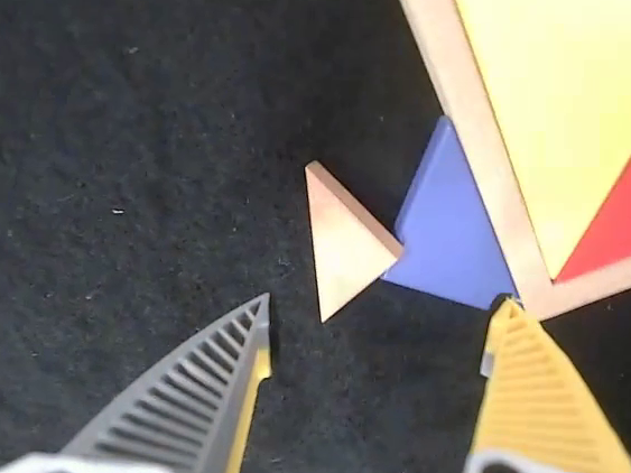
Say the depth of the spot at pixel column 135, row 152. No need to be exact. The camera is 14 cm from the spot at pixel column 135, row 152.
Say the depth of the spot at pixel column 270, row 76. No need to be exact. The camera is 13 cm from the spot at pixel column 270, row 76.
Say the depth of the spot at pixel column 442, row 298. No need to be exact. The camera is 16 cm from the spot at pixel column 442, row 298.
Say the depth of the spot at pixel column 12, row 50. No need to be exact. The camera is 13 cm from the spot at pixel column 12, row 50.
